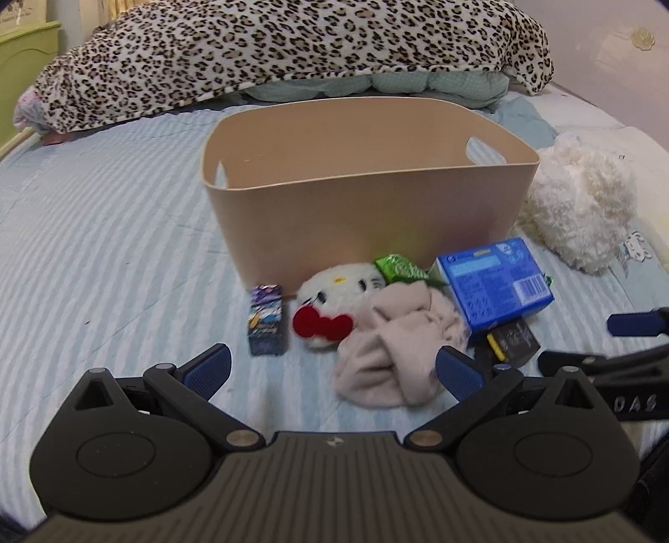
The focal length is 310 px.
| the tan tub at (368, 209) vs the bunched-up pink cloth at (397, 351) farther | the tan tub |
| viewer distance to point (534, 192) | 28cm |
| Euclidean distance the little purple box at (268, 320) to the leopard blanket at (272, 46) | 60cm |
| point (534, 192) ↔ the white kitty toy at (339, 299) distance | 25cm |
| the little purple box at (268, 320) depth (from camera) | 22cm |
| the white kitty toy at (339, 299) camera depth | 21cm |
